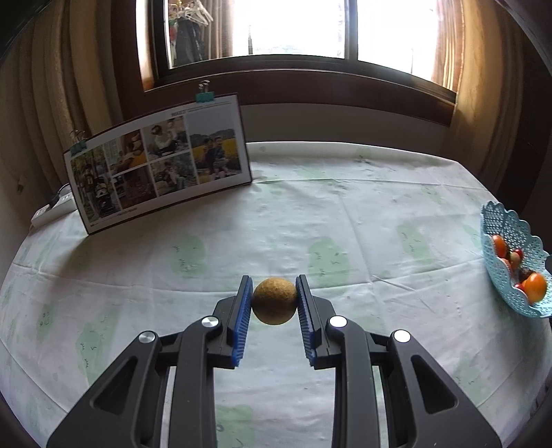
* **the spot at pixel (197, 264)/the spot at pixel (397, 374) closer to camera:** spot at pixel (397, 374)
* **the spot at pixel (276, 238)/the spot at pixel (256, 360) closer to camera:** spot at pixel (256, 360)
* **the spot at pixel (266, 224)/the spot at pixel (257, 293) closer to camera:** spot at pixel (257, 293)
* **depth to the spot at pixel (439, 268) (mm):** 195
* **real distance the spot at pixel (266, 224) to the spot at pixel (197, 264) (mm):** 95
